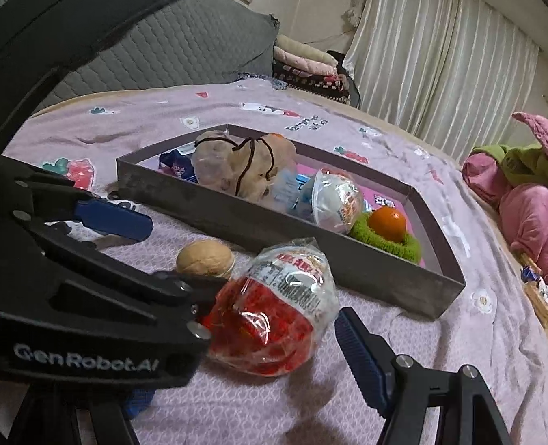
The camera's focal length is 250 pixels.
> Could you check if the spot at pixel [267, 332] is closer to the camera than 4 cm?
No.
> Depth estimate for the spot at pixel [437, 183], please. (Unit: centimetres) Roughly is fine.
52
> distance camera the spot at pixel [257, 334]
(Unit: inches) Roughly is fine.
4
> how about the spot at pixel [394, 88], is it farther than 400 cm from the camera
No.
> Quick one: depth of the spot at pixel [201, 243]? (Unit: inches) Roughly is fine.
5
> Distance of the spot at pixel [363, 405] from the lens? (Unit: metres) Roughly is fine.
0.10
